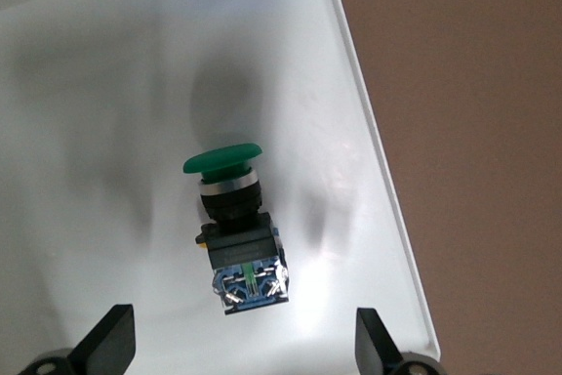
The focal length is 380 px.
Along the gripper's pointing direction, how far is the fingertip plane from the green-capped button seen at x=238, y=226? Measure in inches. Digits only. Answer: 1.0
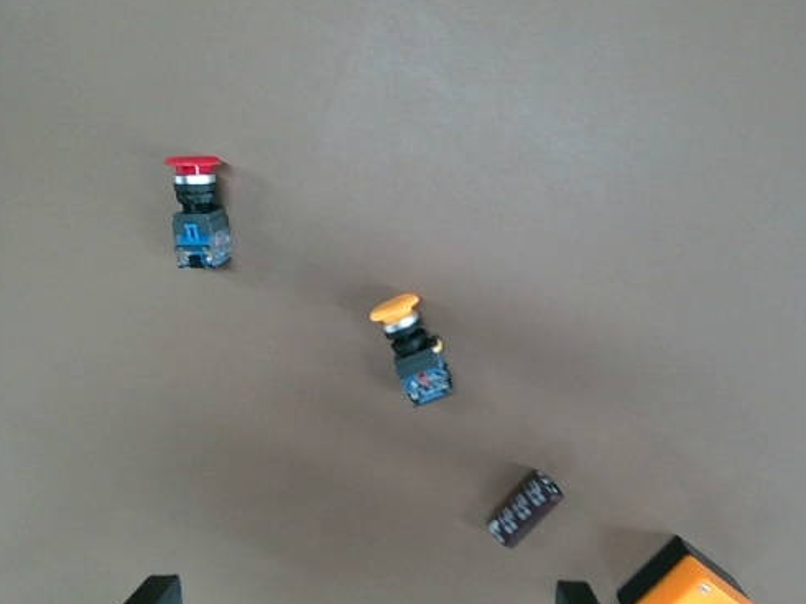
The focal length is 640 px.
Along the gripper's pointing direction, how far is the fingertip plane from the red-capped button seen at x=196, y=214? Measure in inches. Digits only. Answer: 12.0
